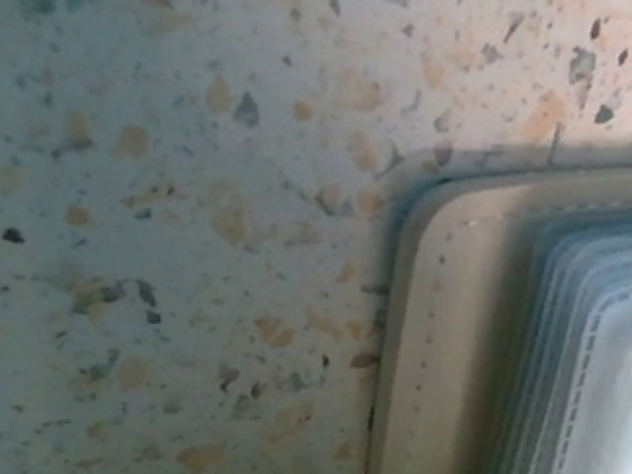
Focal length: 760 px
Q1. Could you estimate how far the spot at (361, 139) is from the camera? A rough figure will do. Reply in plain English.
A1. Close to 3 in.

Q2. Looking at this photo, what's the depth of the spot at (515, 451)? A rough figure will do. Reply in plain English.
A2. 3 in from the camera.

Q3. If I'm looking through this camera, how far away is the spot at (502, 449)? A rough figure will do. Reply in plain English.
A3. About 3 in.

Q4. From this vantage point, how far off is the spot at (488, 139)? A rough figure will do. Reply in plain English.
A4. The camera is 3 in from the spot at (488, 139).

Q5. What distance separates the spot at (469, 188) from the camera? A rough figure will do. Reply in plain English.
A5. The depth is 3 in.

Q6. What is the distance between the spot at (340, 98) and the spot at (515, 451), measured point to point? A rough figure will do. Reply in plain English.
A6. About 2 in.

